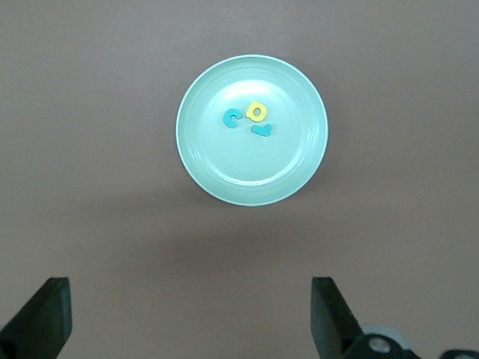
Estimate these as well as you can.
required gripper move to reach the green plate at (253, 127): right: 57 millimeters, up: 34 millimeters, forward: 389 millimeters
